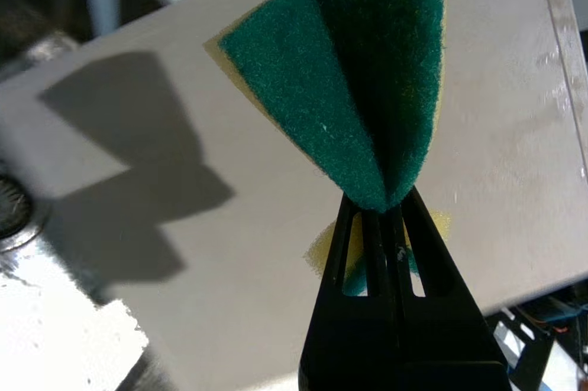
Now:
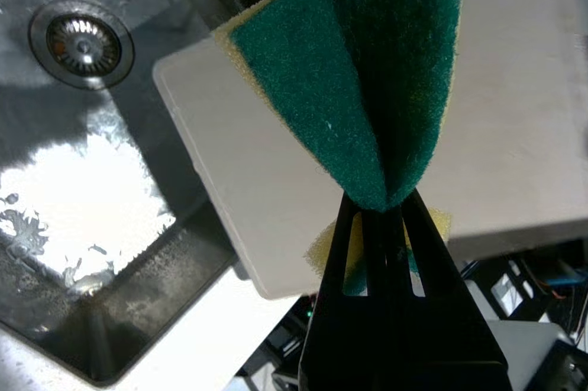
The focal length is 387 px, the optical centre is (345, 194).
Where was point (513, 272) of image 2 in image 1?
[508, 317]
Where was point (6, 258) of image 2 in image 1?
out of view
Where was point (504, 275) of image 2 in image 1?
[500, 322]
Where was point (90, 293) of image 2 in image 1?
out of view
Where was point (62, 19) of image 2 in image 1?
out of view
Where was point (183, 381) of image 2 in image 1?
out of view
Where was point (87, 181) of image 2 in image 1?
[14, 355]
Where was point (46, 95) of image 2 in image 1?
out of view
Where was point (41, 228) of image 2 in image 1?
out of view
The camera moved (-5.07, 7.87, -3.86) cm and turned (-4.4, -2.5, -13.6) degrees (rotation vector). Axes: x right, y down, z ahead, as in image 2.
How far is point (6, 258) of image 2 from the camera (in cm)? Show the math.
Same point in image 1: out of view, so can't triangulate
Depth ≈ 46.9 cm
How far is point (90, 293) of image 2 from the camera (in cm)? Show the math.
Same point in image 1: out of view, so can't triangulate
Depth ≈ 52.6 cm
